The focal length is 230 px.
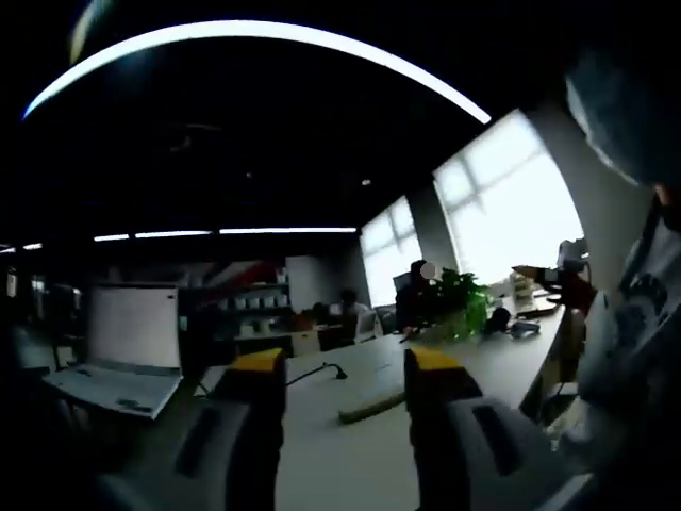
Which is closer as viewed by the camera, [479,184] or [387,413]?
[387,413]

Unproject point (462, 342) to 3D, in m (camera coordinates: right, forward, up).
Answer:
(0.503, 0.826, -0.387)

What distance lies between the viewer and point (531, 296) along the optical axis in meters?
1.230

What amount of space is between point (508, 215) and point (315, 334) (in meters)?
2.976

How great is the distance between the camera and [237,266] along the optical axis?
16.303 ft

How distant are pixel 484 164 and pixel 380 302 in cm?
327.7

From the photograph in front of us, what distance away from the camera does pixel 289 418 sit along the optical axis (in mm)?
408

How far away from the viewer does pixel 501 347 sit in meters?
0.583

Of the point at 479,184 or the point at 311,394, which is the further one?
the point at 479,184

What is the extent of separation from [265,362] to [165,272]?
5.793m

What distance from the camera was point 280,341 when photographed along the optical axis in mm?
4368

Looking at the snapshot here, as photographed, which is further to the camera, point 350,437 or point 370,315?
point 370,315

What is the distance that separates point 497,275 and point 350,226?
10.306ft

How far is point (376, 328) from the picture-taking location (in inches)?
120.74

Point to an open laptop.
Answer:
[128,351]

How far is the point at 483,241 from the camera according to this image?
245.8 cm

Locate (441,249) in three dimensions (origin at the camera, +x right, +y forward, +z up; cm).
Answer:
(139.1, 310.3, 5.9)

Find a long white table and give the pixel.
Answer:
(319, 458)

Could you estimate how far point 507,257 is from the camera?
7.080 feet
